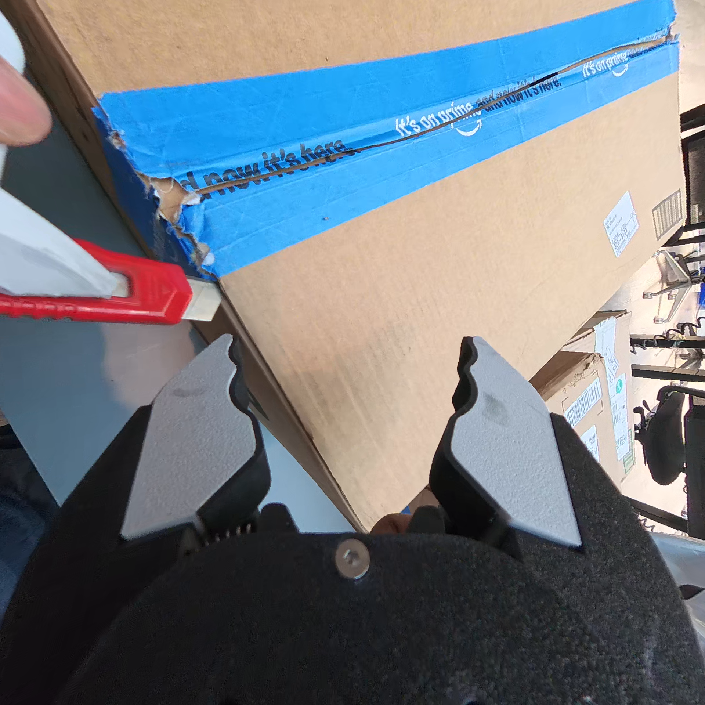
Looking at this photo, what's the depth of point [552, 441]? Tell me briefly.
Point [552, 441] has a depth from the camera of 76 mm.
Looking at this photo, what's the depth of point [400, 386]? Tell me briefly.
Point [400, 386] has a depth from the camera of 184 mm.
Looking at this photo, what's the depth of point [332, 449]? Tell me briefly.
Point [332, 449] has a depth from the camera of 161 mm.
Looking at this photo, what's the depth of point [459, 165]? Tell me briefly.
Point [459, 165] has a depth from the camera of 202 mm.
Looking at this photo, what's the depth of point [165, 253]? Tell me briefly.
Point [165, 253] has a depth from the camera of 151 mm.
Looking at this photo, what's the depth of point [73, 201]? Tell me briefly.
Point [73, 201] has a depth from the camera of 259 mm.
